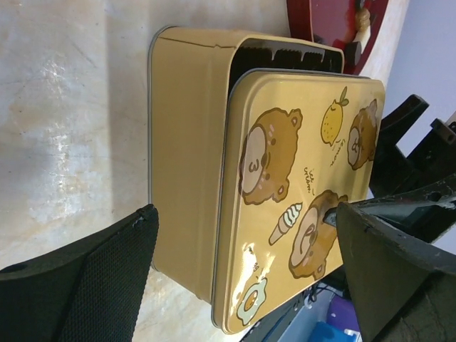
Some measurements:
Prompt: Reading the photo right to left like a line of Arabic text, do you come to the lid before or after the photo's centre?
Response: Before

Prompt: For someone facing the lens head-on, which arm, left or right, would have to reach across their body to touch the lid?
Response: Right

